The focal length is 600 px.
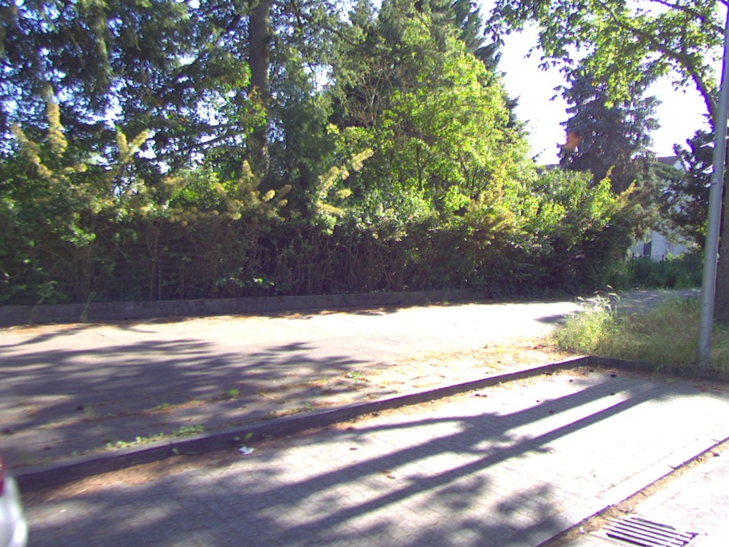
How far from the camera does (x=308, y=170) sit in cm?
1171

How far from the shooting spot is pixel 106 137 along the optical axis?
38.5ft

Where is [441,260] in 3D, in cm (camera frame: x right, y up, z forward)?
(170, 28, 1379)

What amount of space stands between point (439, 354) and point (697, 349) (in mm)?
3519

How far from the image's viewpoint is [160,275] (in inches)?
419

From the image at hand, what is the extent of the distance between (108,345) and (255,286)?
4129 mm

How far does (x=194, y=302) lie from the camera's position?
9468 mm

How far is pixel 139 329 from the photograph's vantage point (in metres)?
7.63

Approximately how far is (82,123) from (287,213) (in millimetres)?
4897

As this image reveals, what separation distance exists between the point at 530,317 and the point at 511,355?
3.74 meters

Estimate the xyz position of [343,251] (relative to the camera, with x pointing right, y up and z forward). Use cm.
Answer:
(-41, 41, 1163)

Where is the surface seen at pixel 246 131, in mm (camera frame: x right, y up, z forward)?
(-2396, 2761, 12010)

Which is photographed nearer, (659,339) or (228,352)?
(228,352)

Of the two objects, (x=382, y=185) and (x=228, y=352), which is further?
(x=382, y=185)

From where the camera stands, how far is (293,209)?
1099cm

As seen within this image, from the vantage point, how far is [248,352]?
6614 millimetres

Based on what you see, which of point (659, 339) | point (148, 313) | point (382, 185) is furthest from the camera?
point (382, 185)

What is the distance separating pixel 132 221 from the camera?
880 centimetres

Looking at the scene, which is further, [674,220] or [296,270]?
[674,220]

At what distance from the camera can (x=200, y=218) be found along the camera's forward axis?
9780mm

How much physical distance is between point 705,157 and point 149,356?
31.7 meters

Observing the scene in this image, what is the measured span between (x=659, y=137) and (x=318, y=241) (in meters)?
32.4

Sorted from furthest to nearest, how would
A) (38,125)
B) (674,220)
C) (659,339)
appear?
(674,220), (38,125), (659,339)
